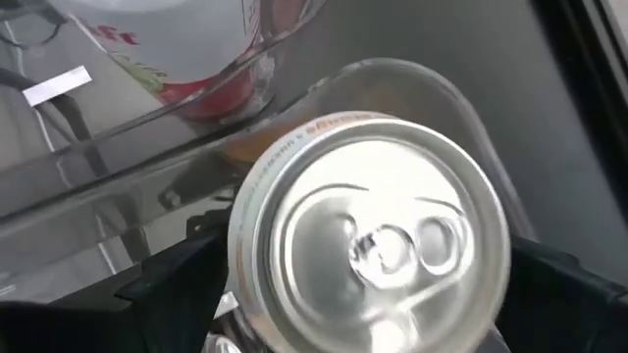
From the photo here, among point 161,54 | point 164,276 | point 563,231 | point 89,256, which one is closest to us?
point 164,276

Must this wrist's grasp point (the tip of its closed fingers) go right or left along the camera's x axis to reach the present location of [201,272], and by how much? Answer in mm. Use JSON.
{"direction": "left", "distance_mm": 41}

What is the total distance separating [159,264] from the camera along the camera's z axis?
0.235ft

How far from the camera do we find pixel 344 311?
7.3 centimetres

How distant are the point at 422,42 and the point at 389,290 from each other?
197mm

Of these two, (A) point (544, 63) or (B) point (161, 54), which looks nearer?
(B) point (161, 54)

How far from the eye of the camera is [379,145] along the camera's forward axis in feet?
0.260

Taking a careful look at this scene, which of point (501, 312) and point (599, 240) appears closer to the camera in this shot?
point (501, 312)

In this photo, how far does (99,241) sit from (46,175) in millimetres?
46

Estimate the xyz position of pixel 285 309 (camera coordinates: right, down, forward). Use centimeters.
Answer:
(-0.7, 3.0, 7.2)

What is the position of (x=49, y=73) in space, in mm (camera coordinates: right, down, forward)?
(-149, -59, 176)

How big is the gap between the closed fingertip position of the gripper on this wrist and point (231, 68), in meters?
0.076

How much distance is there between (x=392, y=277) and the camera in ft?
0.241

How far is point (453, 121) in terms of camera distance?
0.716 feet

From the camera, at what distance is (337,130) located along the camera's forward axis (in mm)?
77

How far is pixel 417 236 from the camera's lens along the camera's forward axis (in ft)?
0.245

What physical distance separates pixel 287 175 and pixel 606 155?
0.265m

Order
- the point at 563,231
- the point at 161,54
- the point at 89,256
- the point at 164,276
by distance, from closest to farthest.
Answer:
the point at 164,276, the point at 161,54, the point at 89,256, the point at 563,231

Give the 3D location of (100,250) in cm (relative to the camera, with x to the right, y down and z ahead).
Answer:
(-11.8, 4.0, 17.3)

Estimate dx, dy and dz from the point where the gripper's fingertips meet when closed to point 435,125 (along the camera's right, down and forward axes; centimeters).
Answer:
(7.1, -5.4, 10.6)

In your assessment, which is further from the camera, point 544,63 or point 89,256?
point 544,63

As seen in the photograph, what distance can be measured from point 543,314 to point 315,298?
52 millimetres

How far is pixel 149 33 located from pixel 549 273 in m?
0.114

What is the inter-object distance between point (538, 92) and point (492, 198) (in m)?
0.204

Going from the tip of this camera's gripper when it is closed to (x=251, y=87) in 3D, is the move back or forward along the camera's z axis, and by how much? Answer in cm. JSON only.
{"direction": "forward", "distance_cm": 5.1}

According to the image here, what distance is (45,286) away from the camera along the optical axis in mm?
168

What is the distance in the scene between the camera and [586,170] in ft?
0.752
